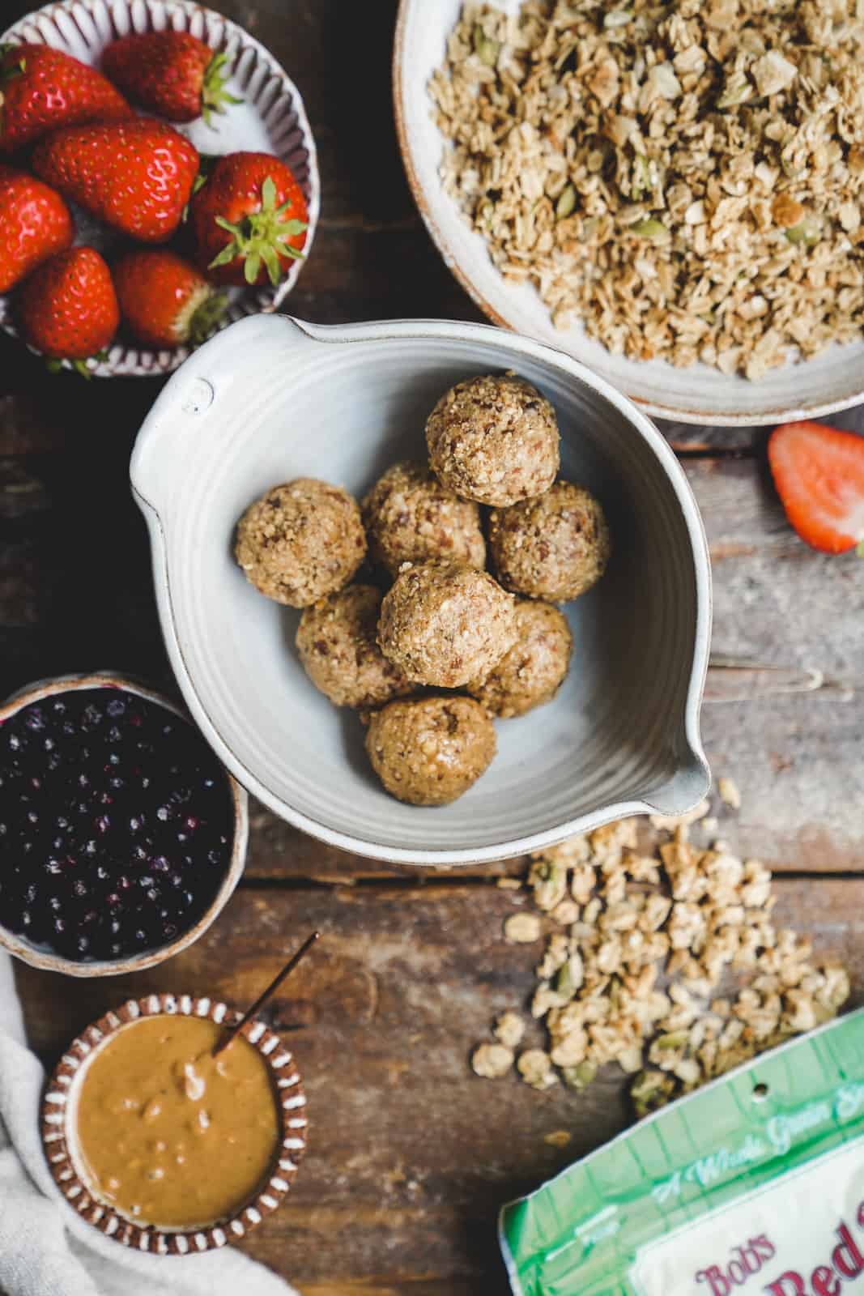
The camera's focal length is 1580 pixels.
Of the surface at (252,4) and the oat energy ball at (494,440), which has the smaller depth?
The oat energy ball at (494,440).

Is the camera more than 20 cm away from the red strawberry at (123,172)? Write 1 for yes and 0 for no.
1

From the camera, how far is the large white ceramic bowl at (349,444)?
Approx. 48.1 cm.

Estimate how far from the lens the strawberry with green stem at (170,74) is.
Approx. 46.3 cm.

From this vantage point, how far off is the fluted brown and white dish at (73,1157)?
Approx. 49.0 cm.

